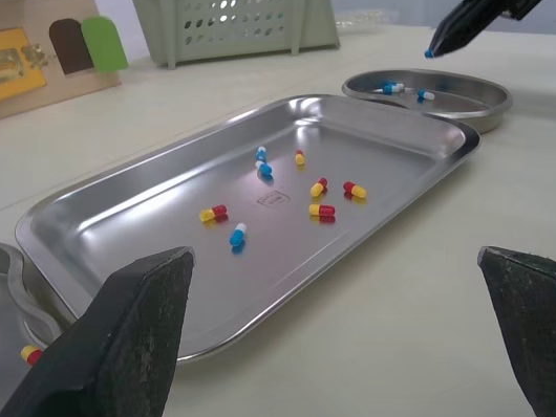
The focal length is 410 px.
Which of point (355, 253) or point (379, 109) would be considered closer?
point (355, 253)

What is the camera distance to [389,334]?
19.2 centimetres

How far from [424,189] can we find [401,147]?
0.11 m

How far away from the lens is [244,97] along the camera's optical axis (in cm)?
51.7

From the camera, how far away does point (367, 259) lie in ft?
0.78

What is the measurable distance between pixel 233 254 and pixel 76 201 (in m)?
0.13

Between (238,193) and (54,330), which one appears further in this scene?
(238,193)

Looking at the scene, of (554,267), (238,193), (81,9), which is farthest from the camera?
(81,9)

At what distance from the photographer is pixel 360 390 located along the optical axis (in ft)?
0.56

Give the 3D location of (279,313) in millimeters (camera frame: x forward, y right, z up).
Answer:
(211, 1, -54)

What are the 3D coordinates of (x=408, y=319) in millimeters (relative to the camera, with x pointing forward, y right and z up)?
(199, 65, -55)

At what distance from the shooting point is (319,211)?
276 mm

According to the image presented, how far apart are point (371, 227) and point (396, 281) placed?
3.2 cm

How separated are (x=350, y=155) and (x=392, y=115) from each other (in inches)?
2.07

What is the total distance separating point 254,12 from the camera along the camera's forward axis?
63.4cm

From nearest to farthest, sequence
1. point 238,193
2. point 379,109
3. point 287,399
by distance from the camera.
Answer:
point 287,399 < point 238,193 < point 379,109

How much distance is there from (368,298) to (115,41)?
0.54 meters

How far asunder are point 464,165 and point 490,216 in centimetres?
7.1

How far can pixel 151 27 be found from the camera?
2.126ft

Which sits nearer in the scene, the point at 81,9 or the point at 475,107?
the point at 475,107

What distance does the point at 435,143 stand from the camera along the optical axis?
0.33m

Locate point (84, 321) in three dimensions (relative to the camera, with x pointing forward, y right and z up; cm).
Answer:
(6.6, -3.1, -1.8)

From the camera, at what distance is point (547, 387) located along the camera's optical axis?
72 mm
